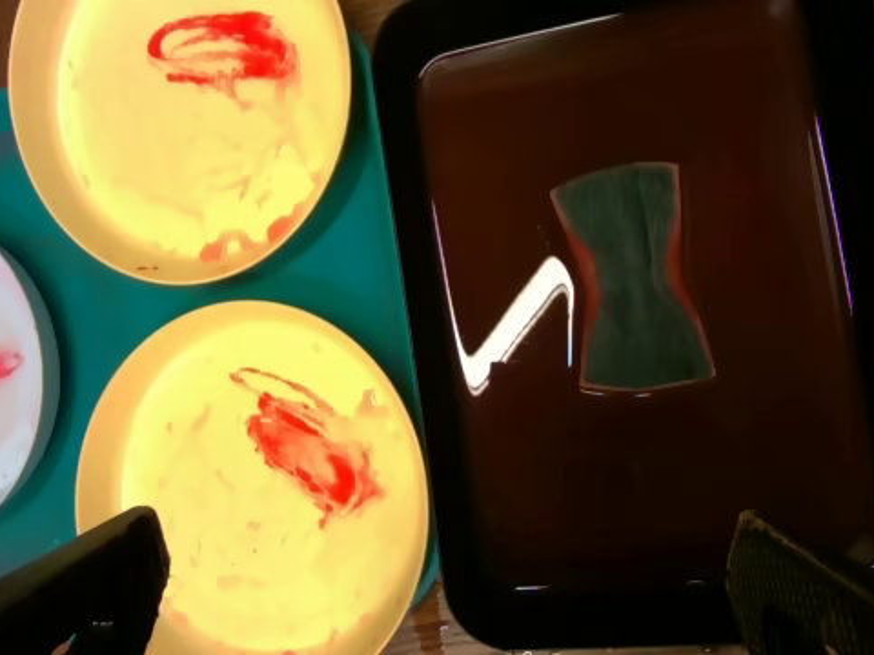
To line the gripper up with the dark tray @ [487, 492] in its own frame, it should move 2cm right and 11cm down.
